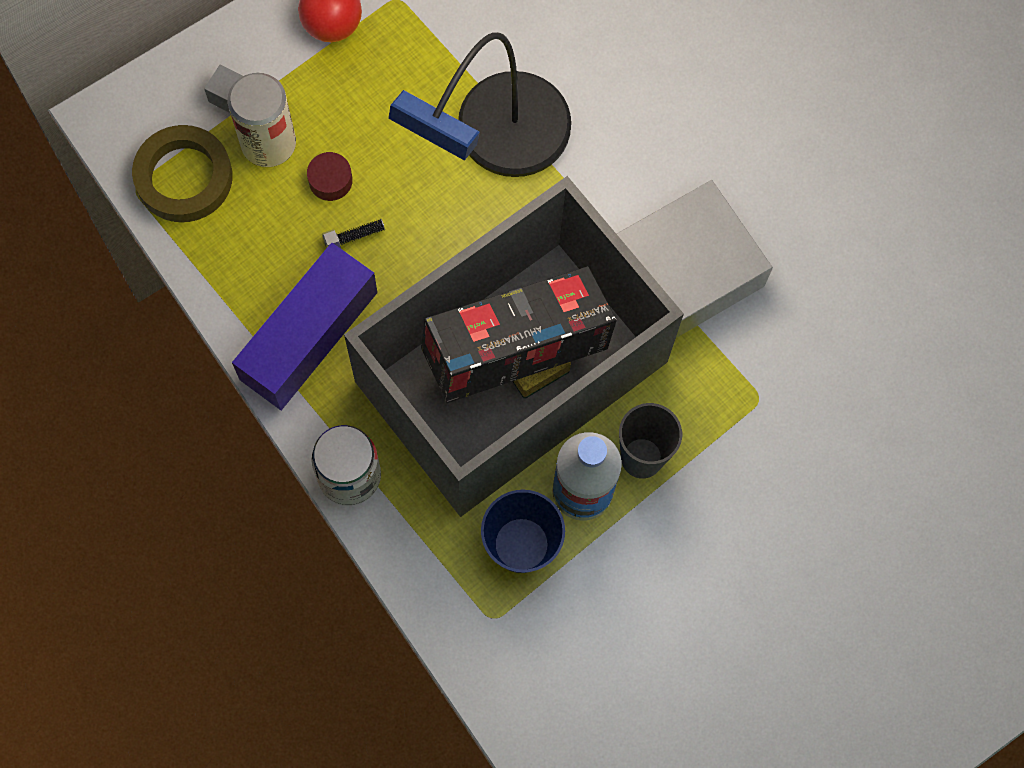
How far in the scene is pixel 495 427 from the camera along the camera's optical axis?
1.990 m

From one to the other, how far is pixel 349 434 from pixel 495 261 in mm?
254

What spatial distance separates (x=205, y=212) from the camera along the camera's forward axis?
2.052m

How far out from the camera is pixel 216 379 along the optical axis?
2.892 meters

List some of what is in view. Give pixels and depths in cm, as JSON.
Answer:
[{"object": "bottle", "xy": [586, 476], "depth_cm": 182.7}, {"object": "box", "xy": [517, 334], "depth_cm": 186.1}]

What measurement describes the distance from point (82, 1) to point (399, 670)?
117.3cm

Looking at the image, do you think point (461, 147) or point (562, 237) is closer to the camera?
point (461, 147)

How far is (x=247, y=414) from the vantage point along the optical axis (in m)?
2.876

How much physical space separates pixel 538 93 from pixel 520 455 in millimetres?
470

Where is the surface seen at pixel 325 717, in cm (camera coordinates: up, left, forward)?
(-52.1, 29.1, 273.4)

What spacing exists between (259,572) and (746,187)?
1.123m

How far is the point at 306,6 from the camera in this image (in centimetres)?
207.8

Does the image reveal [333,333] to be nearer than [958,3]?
Yes

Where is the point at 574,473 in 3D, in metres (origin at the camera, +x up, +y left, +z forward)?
(-0.094, -0.065, 1.832)

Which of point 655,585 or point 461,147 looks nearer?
point 461,147

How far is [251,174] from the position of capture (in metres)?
2.079

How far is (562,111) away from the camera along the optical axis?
209.1 centimetres

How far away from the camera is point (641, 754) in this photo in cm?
189.0
